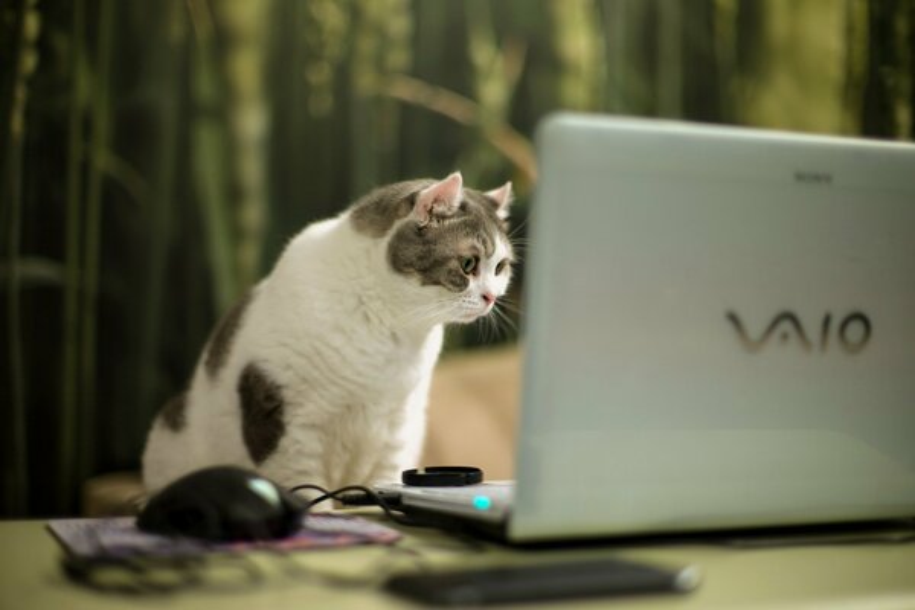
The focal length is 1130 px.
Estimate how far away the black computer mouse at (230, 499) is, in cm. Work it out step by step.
Endpoints: (137, 515), (304, 515)
Real size: about 12.9 cm
Size in pixels = 304 - 137 = 167 px
Distance = focal length * real size / size in pixels = 1130 * 12.9 / 167 = 87.3 cm
